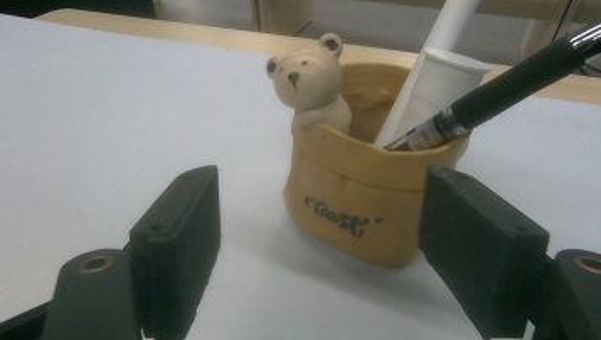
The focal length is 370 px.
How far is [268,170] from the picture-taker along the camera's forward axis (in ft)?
0.813

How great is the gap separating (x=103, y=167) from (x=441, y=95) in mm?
226

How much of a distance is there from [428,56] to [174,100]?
0.782 ft

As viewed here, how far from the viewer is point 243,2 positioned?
7.596 ft

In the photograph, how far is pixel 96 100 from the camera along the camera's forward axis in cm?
32.4

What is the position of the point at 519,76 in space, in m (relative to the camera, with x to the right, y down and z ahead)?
(0.073, -0.031, 0.124)

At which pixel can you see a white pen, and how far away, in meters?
(446, 58), 0.143 meters

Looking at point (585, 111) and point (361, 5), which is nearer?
point (585, 111)

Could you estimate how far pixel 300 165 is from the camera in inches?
6.77

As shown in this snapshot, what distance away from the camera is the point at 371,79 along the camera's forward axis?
18.8 cm

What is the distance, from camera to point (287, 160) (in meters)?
0.255

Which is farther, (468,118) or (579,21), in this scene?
(579,21)

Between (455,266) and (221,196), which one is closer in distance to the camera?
(455,266)

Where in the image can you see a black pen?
[514, 73]

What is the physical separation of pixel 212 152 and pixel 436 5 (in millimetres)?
1379

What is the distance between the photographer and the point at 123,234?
0.688 feet

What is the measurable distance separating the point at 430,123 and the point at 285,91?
0.188 ft

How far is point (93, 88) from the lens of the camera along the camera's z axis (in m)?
0.340

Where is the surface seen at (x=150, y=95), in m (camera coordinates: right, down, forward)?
(-0.137, -0.068, 0.328)
